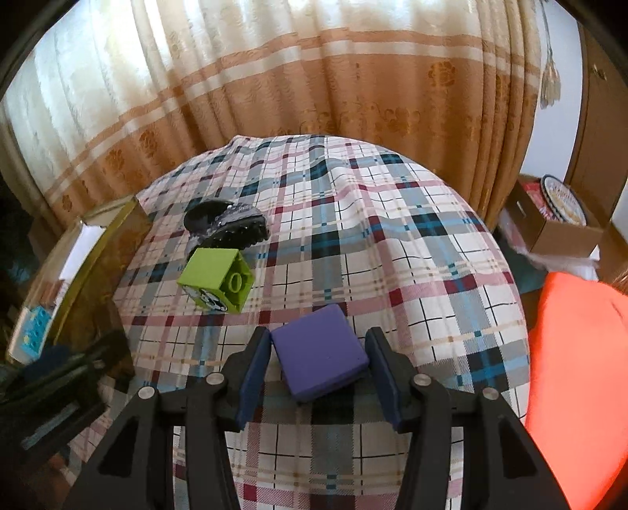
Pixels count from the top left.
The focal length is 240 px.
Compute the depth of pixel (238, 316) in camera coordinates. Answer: 15.1 cm
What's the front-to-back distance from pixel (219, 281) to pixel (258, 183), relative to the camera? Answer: 12.4 cm
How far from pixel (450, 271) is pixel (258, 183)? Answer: 21.8 cm
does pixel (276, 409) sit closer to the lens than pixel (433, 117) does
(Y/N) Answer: Y
